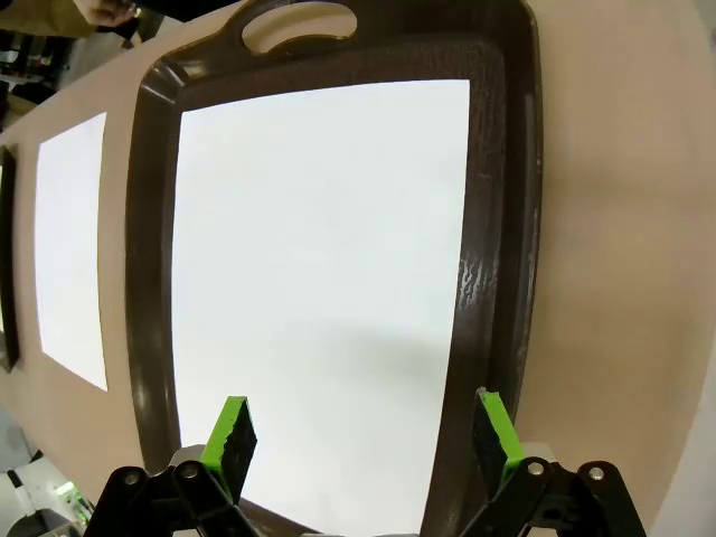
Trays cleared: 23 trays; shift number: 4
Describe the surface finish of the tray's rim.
The rim is glossy, with shiny reflections and a slightly rippled texture on the right side.
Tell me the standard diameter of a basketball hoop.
A standard basketball hoop is 18 inches, or about 46 centimetres, in diameter.
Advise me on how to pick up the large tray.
Grip it by the handle cutout and support the opposite end, keeping it level so the paper doesn't slide out.
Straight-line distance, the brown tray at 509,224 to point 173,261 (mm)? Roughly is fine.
239 millimetres.
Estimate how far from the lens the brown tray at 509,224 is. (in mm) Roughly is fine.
183 millimetres.
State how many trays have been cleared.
23 trays have been cleared.
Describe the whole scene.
A dark brown tray with a handle cutout lies on a tan surface, with a large sheet of white paper inside it. Another white sheet and the edge of another dark object are to the left, and two black gripper fingers with green pads reach in from the bottom. Part of a person's hand is visible in the top left corner.
